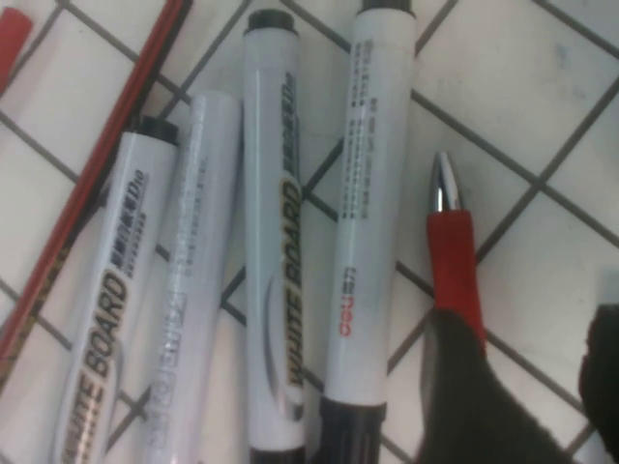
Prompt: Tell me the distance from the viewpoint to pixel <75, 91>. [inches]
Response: 7.0 inches

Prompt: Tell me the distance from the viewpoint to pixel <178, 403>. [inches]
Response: 6.0 inches

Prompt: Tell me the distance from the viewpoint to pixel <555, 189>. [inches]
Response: 6.0 inches

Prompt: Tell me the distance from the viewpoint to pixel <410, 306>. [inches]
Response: 6.2 inches

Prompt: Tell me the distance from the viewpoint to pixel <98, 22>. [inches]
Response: 7.0 inches

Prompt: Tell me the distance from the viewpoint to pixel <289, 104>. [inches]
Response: 6.0 inches

